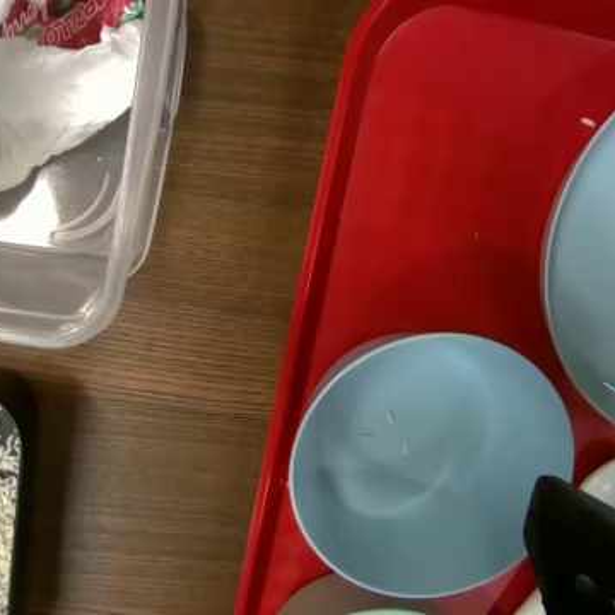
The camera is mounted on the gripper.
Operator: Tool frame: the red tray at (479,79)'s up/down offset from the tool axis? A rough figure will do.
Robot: Up 6 cm.
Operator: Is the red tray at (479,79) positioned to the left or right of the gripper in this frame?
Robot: Right.
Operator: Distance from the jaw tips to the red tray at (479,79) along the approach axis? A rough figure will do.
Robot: 19 cm.
